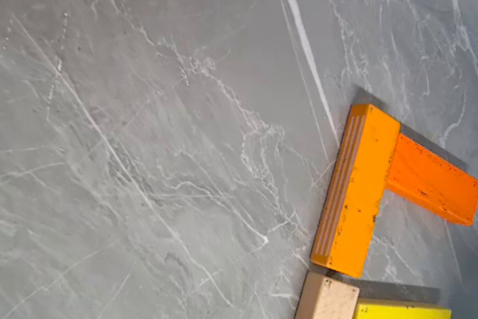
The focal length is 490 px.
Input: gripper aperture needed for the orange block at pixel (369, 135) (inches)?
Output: 1.2
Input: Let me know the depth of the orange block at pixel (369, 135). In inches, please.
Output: 10.7
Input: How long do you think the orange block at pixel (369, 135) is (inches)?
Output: 3.4
